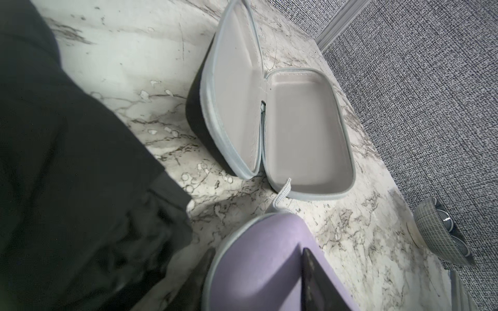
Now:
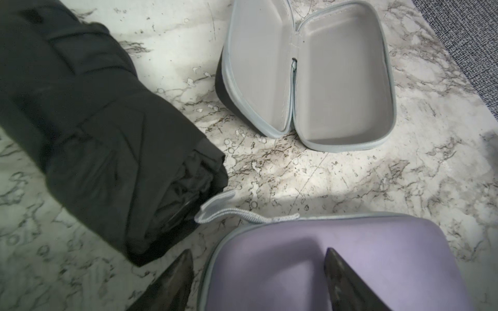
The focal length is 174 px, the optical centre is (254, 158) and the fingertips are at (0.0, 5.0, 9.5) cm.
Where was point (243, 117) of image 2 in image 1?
[215, 148]
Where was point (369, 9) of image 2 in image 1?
[325, 79]
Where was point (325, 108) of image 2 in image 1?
[291, 153]
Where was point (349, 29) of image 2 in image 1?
[308, 90]
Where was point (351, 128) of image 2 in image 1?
[315, 177]
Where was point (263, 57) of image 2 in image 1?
[236, 91]
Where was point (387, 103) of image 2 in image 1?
[345, 160]
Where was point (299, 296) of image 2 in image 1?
out of view
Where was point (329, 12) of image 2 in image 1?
[293, 71]
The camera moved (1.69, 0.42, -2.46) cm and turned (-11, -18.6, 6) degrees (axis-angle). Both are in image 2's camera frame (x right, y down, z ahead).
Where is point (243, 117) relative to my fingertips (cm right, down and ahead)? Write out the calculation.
In image 1: (215, 148)
Lens distortion: small
Without the rotation = (215, 148) rotated by (11, 18.6, -6) degrees = (269, 115)
Disparity in x = 269 - 243 = 26 px
Pixels from centre = 269 - 254 = 15 px
Depth = (focal length × move right - pixels from centre × move ahead) / disparity = (174 × 1.69 - 15 × (-2.46)) / 26 = (294.06 - (-36.9)) / 26 = 330.96 / 26 = 12.7 cm
Right of the camera ≈ -0.7 cm
Down from the camera ≈ -2.8 cm
From the fingertips = (right, down, depth) - fingertips = (-0.7, -2.8, 12.7) - (0.0, 5.0, 9.5) = (-0.7, -7.8, 3.2) cm
Between the fingers? no
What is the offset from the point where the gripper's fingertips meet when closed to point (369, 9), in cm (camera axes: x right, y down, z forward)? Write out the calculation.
In image 1: (325, 79)
Lens distortion: small
Without the rotation = (325, 79) rotated by (11, 18.6, -6) degrees = (407, -6)
Disparity in x = 407 - 369 = 38 px
Pixels from centre = 407 - 254 = 153 px
Depth = (focal length × move right - pixels from centre × move ahead) / disparity = (174 × 1.69 - 153 × (-2.46)) / 38 = (294.06 - (-376.38)) / 38 = 670.44 / 38 = 17.6 cm
Right of the camera ≈ 11.6 cm
Down from the camera ≈ -14.1 cm
From the fingertips = (right, down, depth) - fingertips = (11.6, -14.1, 17.6) - (0.0, 5.0, 9.5) = (11.6, -19.1, 8.1) cm
Between the fingers? no
